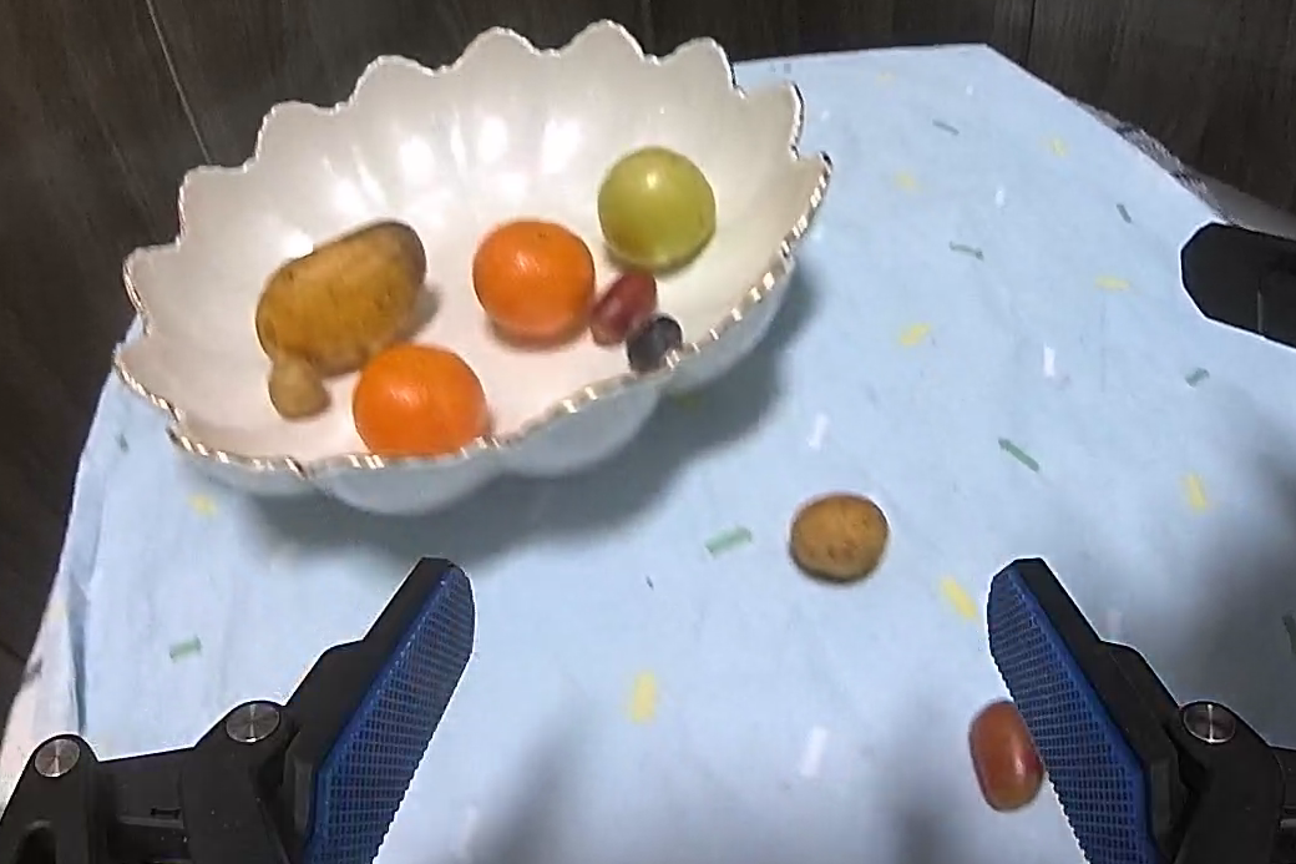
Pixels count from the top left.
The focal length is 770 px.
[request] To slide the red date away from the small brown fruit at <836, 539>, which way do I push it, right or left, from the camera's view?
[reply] Left
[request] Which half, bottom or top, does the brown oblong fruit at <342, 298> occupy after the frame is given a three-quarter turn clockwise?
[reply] Bottom
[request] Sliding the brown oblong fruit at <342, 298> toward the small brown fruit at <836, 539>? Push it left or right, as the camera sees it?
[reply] Right
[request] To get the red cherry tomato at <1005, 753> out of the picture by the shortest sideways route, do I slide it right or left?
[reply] Right
